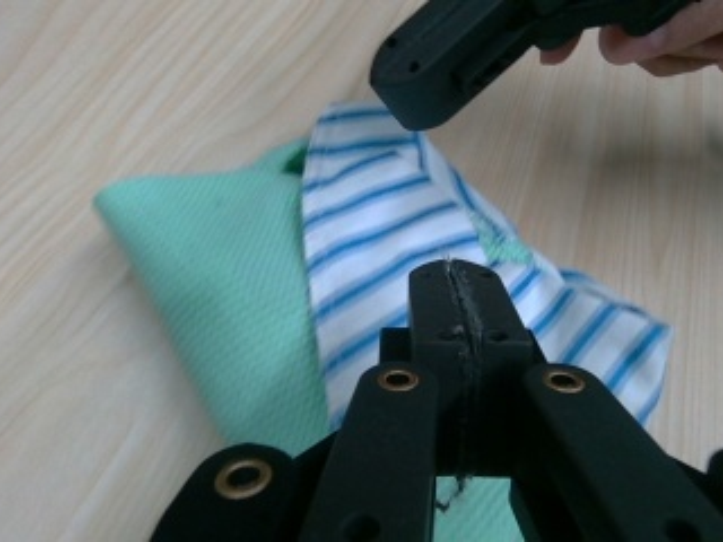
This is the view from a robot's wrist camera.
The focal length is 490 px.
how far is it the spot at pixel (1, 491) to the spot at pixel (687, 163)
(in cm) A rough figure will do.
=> 31 centimeters
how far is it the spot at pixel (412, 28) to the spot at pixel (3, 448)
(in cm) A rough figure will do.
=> 16 centimeters
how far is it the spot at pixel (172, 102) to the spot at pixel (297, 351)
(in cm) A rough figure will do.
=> 14 centimeters
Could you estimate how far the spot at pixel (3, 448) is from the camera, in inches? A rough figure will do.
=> 6 inches
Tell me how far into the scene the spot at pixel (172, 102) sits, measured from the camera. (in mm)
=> 212 millimeters
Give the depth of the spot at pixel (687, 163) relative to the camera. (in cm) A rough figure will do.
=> 25 centimeters
